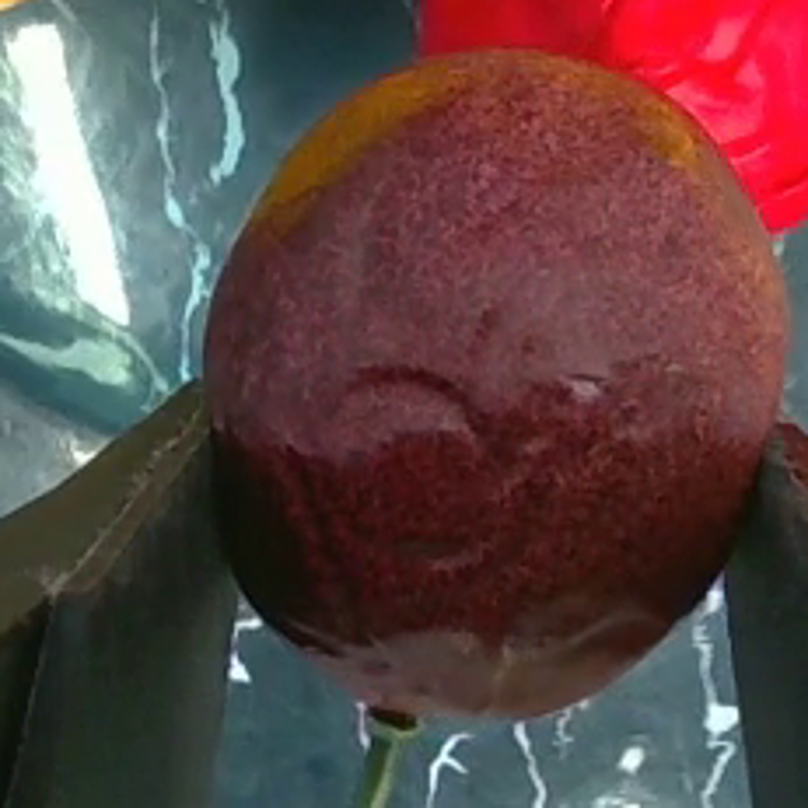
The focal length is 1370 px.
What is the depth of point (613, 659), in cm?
12.5
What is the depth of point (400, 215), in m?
0.116
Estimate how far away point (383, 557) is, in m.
0.117
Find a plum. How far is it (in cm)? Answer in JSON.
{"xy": [498, 313], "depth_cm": 11.4}
